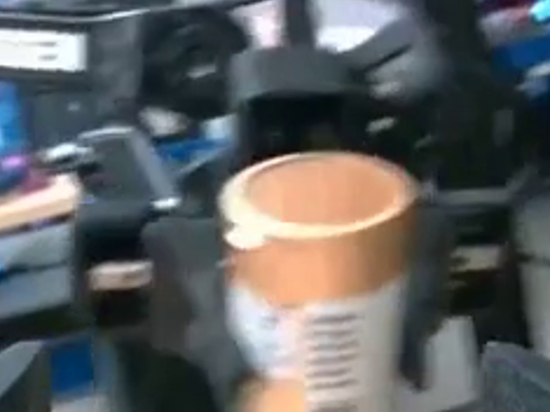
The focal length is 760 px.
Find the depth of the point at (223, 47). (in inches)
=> 14.6 inches, roughly.
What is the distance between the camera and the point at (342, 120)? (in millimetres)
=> Around 319 millimetres.
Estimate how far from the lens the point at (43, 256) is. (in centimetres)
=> About 113.7 centimetres.
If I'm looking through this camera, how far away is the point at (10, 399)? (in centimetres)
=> Somewhere near 8.5 centimetres.
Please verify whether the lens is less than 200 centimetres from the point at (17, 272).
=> yes
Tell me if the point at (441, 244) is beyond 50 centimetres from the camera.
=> no
